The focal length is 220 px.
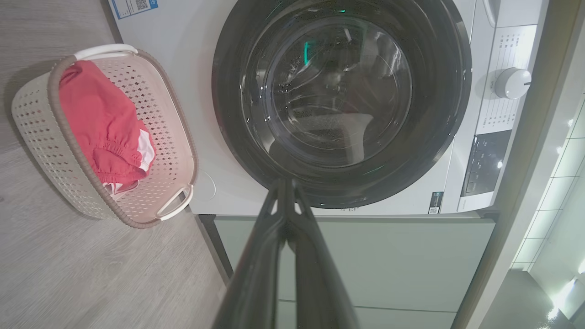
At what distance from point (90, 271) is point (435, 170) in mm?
772

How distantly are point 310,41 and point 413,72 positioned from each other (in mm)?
212

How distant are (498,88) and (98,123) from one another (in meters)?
0.739

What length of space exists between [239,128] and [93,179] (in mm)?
274

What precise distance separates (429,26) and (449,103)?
138 mm

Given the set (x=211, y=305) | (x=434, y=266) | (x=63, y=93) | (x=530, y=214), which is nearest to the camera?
(x=63, y=93)

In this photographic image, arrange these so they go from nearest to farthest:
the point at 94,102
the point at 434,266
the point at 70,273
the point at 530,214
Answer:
the point at 94,102 → the point at 70,273 → the point at 530,214 → the point at 434,266

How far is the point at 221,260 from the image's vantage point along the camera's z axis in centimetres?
84.7

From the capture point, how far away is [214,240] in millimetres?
802

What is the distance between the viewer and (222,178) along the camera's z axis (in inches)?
24.54

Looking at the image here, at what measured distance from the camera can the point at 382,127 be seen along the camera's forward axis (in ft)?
1.577

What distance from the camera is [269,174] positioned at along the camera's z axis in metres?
0.542

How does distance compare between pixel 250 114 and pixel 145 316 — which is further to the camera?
pixel 145 316

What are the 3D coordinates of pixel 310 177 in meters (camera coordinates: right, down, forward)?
(0.042, 0.012, 0.544)

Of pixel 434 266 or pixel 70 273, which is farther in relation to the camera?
pixel 434 266

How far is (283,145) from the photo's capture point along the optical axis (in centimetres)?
54.9

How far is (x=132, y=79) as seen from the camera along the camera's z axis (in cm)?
45.7

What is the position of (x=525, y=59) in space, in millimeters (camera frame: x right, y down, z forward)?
(449, -219, 402)

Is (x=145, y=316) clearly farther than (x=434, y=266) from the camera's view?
No

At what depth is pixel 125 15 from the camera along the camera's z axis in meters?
0.464

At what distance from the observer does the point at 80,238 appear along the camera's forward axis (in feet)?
1.376

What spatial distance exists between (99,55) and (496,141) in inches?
30.09

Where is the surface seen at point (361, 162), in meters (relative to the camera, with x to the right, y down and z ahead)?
(0.157, -0.025, 0.513)
